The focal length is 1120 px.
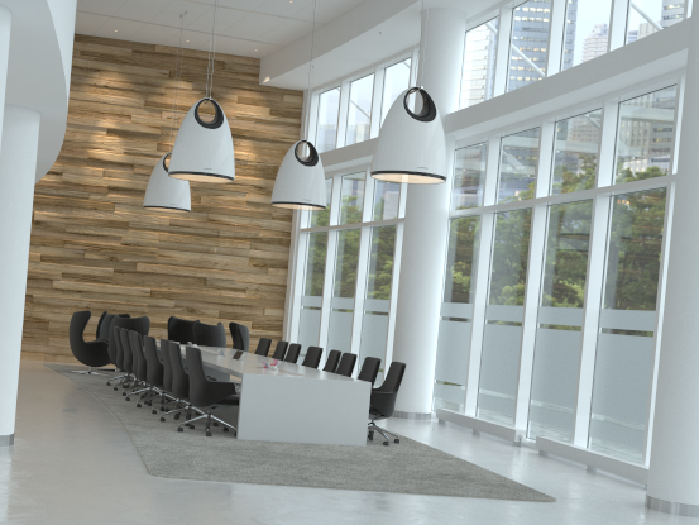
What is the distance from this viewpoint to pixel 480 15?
17241mm

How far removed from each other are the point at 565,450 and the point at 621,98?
4082mm

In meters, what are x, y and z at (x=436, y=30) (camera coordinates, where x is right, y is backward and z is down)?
(1.28, -17.14, -3.44)

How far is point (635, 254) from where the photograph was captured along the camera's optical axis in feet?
42.0

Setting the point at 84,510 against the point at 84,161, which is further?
the point at 84,161

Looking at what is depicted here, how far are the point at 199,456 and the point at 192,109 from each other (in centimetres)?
558

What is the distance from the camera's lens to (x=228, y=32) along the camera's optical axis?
857 inches

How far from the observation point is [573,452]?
12.8 m

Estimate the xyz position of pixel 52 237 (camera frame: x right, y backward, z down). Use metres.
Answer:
(-6.05, -22.51, -0.53)

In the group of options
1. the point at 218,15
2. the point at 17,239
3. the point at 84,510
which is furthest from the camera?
the point at 218,15

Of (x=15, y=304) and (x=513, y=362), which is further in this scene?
(x=513, y=362)

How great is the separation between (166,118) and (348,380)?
12021mm

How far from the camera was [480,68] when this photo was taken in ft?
57.2

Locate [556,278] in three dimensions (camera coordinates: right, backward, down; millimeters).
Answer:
(2614, -14538, 218)

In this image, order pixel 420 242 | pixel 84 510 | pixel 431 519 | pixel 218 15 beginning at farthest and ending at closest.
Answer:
pixel 218 15
pixel 420 242
pixel 431 519
pixel 84 510

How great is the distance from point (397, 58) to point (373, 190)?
241 centimetres

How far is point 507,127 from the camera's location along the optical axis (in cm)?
1601

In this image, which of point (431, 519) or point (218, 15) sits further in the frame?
point (218, 15)

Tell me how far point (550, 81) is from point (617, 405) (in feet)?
13.2

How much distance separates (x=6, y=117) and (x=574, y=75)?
6.73m

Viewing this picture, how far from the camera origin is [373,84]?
21.1 meters

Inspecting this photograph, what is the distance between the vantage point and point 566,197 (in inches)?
557

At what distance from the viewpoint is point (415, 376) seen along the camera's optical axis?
16886 mm
